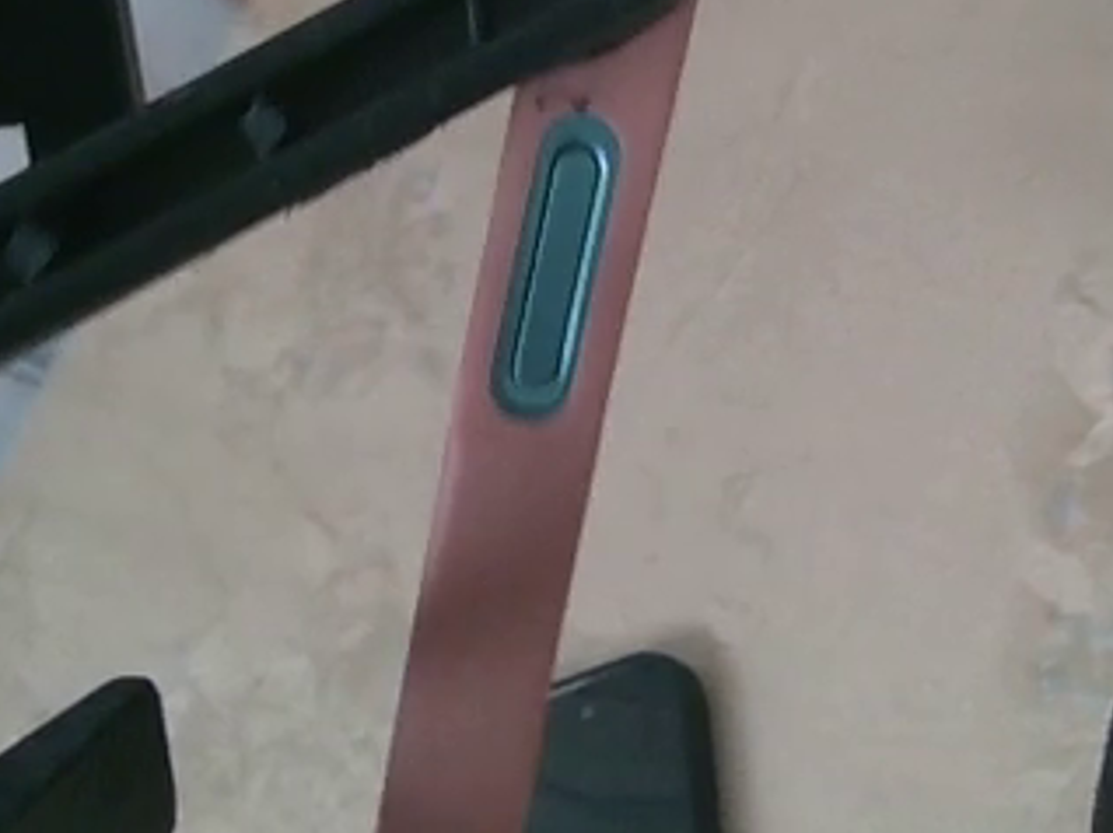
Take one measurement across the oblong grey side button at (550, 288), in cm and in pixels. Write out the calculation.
Physical size ≈ 2.0 cm
Edges: (525, 413), (587, 115)
Apparent size = √((587 − 525)² + (413 − 115)²) = 304 px
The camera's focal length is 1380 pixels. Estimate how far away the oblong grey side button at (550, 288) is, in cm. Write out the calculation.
Distance = focal length × physical size ÷ apparent size = 1380 × 2.0 ÷ 304 = 9.1 cm
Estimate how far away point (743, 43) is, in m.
0.397
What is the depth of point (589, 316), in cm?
9.3
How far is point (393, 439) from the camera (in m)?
0.432
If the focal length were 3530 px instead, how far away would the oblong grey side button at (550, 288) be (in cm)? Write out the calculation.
Distance = focal length × physical size ÷ apparent size = 3530 × 2.0 ÷ 304 = 23.2 cm
